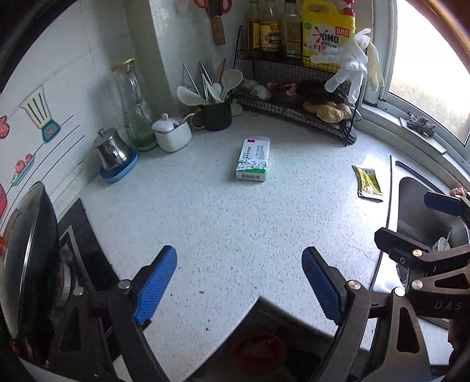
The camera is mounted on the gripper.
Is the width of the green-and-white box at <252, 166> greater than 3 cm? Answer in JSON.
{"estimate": true}
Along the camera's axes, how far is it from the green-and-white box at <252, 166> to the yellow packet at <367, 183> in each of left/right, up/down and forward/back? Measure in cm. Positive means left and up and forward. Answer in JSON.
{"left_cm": -25.1, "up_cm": -3.0, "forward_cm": -2.9}
